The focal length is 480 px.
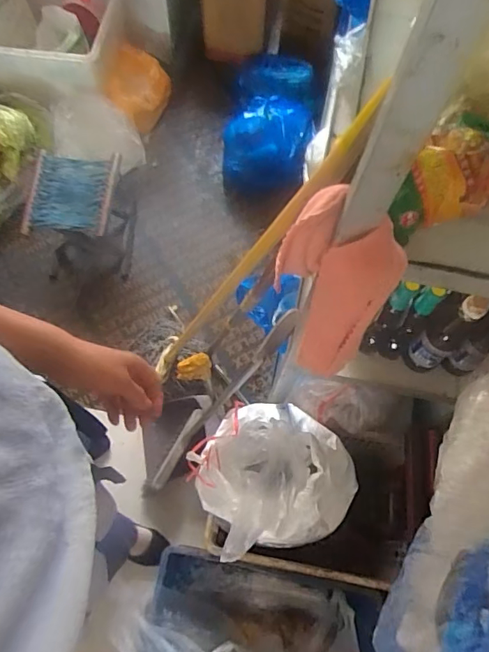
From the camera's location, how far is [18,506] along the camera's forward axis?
302mm

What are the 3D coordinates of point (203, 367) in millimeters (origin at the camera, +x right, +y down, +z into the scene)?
(-72, 72, 833)

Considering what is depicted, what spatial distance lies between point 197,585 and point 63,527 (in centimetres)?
96.4

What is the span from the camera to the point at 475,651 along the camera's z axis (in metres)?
0.433

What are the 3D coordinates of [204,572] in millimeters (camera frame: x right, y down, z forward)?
(-101, 626, 1209)

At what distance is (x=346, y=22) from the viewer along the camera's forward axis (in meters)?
1.141

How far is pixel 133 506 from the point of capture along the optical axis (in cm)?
132.9

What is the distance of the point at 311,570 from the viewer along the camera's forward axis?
1049 mm

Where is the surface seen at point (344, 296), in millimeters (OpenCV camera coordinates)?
(115, -34, 548)

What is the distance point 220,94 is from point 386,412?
1.390m

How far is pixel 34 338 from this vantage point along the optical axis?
0.512m

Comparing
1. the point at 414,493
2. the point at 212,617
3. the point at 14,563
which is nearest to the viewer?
the point at 14,563

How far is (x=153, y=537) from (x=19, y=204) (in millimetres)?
1117

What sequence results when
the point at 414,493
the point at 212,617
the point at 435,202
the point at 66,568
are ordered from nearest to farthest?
the point at 66,568 → the point at 435,202 → the point at 414,493 → the point at 212,617

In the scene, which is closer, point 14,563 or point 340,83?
point 14,563

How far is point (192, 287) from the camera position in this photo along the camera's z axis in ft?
5.272

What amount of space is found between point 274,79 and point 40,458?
176.4 centimetres

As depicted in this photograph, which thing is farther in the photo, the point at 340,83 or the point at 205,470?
the point at 340,83

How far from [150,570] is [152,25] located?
177.7 centimetres

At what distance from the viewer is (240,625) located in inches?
44.69

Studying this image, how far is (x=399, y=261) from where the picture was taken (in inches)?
19.14

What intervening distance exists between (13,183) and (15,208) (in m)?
0.080
